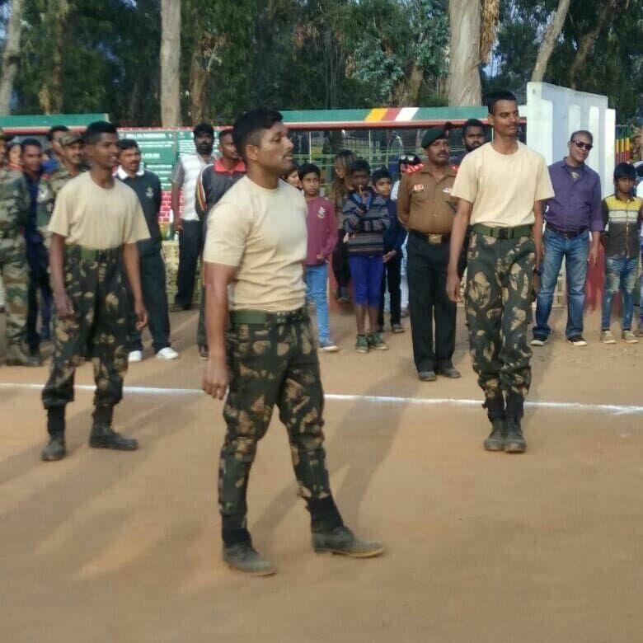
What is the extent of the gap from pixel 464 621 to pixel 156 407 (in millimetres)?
4579

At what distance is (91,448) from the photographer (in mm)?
7523

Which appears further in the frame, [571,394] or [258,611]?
[571,394]

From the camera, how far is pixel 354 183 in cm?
1094

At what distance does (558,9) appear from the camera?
31.6 meters

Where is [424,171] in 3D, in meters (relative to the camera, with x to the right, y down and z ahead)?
(0.82, -1.20, 9.43)

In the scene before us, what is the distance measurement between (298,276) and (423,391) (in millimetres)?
4170

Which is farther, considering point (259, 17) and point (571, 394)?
point (259, 17)

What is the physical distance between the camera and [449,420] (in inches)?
323

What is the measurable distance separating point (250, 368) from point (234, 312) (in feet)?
0.84

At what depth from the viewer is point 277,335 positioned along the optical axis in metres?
5.12

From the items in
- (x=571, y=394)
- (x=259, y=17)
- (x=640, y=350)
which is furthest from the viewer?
(x=259, y=17)

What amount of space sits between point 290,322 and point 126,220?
2439 mm

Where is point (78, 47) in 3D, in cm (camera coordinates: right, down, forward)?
(-679, -767, 3309)

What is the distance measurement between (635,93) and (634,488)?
3862 centimetres

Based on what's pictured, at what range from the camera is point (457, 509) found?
6078mm

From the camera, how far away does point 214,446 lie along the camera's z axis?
7578mm

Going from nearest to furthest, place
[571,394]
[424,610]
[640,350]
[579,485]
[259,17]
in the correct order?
[424,610] < [579,485] < [571,394] < [640,350] < [259,17]

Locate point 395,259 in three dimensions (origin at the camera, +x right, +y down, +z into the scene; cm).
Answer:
(75, -63, 1205)

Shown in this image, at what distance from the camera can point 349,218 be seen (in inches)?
423

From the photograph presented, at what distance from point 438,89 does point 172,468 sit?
112 feet

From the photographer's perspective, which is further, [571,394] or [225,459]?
[571,394]

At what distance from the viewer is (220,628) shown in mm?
4559
